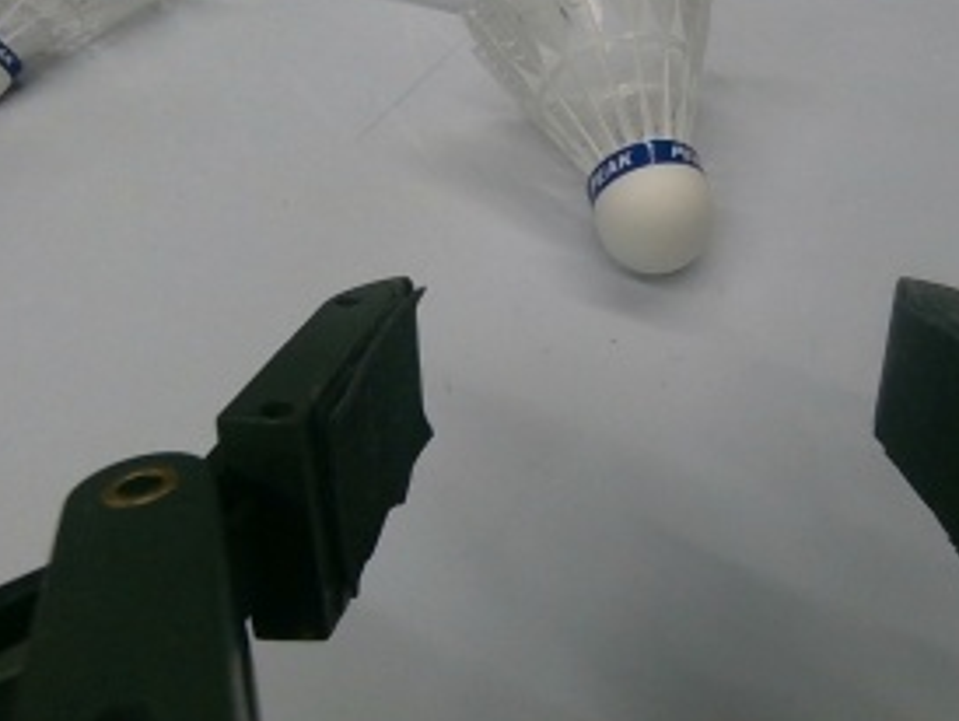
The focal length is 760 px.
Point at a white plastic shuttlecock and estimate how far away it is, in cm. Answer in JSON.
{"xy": [589, 19], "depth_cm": 16.3}
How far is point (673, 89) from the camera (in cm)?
16.4
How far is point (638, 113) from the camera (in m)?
0.16
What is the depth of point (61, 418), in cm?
15.8
